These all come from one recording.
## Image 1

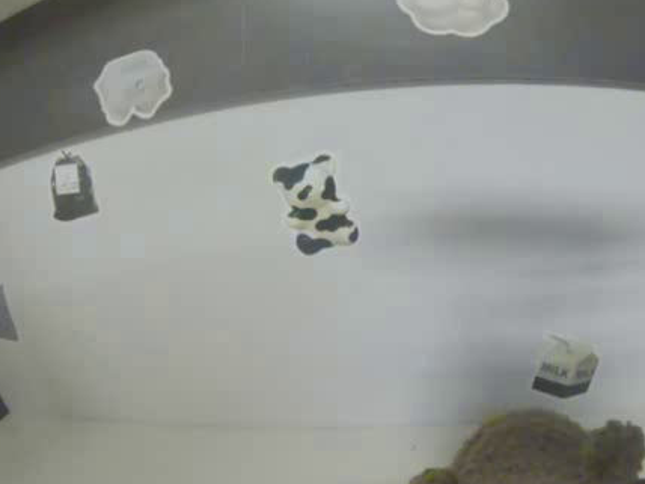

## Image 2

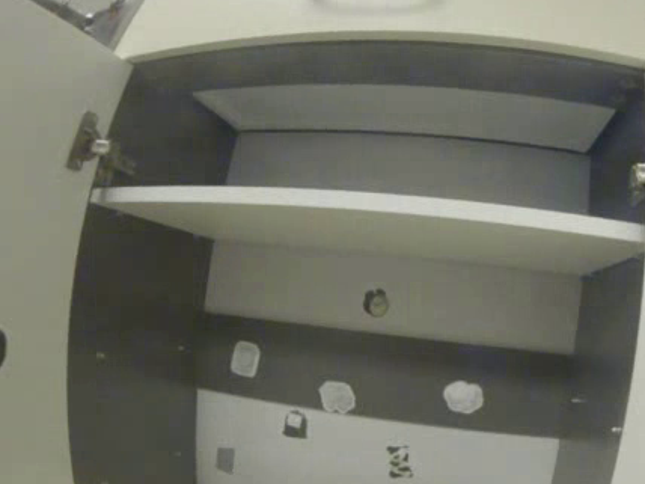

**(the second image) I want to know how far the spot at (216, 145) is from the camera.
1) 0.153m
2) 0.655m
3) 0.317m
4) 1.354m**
2)

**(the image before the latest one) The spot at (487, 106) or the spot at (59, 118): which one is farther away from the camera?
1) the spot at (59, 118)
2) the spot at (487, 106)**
1)

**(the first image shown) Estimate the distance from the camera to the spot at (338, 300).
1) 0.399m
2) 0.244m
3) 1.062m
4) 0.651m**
2)

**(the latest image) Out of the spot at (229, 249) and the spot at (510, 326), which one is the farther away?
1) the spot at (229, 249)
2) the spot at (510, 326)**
1)

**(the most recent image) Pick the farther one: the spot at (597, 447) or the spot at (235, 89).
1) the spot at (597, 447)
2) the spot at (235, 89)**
2)

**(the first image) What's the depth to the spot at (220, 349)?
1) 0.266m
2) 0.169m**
1)

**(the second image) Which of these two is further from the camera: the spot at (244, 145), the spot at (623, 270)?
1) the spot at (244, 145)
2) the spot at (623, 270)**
1)

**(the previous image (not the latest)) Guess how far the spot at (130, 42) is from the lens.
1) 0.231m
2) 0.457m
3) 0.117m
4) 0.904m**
1)

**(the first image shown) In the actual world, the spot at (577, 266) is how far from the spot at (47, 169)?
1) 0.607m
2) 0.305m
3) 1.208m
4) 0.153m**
2)

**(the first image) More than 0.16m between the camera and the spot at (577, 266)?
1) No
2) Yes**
2)

